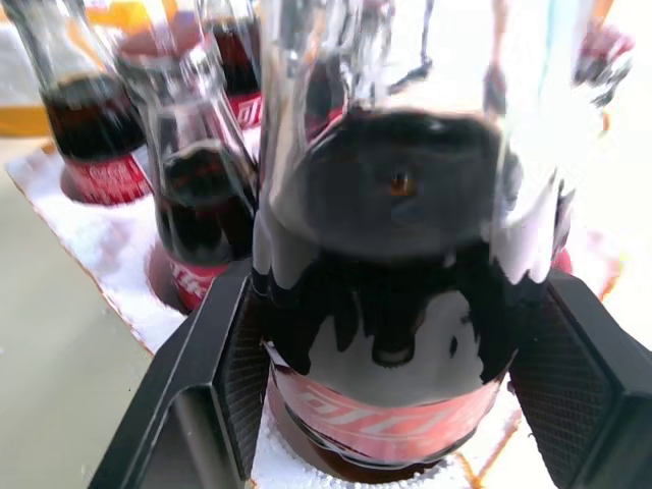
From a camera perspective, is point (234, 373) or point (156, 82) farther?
point (156, 82)

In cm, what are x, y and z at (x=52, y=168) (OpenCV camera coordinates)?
(-14.7, -4.1, 21.6)

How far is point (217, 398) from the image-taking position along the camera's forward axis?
58 millimetres

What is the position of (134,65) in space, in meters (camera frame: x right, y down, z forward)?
(-0.049, -0.046, 0.103)

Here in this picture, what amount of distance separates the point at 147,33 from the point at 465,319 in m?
0.11

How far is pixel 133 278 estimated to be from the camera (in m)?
0.16

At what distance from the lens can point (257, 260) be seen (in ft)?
0.23

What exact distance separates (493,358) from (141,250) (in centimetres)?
15.4

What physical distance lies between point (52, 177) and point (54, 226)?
42mm

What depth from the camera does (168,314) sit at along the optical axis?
0.502ft

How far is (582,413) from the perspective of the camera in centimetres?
6.1

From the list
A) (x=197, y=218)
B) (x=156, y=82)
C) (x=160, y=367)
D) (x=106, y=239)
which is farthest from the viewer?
(x=106, y=239)

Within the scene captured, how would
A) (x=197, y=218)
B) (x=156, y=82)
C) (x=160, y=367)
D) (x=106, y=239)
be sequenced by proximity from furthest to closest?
(x=106, y=239) → (x=197, y=218) → (x=156, y=82) → (x=160, y=367)

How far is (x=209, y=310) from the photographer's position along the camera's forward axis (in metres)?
0.07

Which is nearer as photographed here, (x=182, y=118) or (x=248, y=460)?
(x=248, y=460)

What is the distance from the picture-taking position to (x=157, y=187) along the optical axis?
0.450 feet

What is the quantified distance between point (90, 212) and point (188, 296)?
7.7cm

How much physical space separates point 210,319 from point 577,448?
0.06 m

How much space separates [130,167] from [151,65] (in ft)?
0.33

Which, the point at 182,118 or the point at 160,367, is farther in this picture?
the point at 182,118

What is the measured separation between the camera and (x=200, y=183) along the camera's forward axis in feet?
0.43

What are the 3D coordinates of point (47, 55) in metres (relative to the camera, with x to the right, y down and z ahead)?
(-0.112, -0.077, 0.161)

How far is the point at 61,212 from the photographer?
0.19 meters
